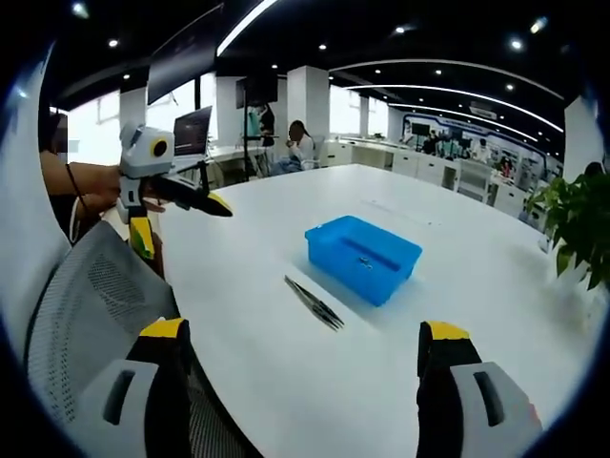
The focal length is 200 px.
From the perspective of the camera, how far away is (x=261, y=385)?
0.16 meters

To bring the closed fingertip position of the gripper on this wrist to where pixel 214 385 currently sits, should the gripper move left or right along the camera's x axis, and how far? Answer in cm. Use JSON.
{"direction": "left", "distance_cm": 10.1}

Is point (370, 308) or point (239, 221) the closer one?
point (370, 308)

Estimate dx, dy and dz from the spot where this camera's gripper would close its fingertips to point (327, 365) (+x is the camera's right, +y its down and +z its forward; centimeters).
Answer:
(1.8, 8.3, 5.8)

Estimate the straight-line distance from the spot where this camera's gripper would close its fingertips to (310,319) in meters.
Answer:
0.13

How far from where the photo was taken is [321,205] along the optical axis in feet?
1.93

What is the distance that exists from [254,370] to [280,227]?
0.33 metres

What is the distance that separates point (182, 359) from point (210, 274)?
26.7 cm

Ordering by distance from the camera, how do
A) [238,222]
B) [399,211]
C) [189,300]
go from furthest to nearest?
1. [399,211]
2. [238,222]
3. [189,300]

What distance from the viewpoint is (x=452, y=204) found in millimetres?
658

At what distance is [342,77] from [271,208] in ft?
17.13

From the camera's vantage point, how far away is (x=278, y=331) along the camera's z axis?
22.4 centimetres

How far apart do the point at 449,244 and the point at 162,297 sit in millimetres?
602

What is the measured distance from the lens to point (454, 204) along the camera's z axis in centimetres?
66.6

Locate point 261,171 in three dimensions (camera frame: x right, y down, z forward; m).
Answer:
(-0.576, -0.781, 2.426)

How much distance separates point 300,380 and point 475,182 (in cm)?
258.4

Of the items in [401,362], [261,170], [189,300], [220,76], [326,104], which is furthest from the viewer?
[326,104]

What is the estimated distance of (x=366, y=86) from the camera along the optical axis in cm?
421.4

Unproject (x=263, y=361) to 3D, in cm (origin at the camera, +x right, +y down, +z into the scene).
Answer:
(-4.8, 14.1, 18.6)

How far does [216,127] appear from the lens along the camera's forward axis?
3400 millimetres

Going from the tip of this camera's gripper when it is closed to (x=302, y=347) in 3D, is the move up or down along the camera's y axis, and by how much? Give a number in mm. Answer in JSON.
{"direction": "down", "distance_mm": 70}

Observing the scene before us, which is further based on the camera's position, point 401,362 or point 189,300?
point 189,300

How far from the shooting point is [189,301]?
0.25m

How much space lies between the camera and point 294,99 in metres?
3.79

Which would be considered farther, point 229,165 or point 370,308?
point 229,165

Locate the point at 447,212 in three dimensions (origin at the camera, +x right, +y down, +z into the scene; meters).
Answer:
(0.496, -0.073, 0.584)

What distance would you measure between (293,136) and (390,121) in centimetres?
455.3
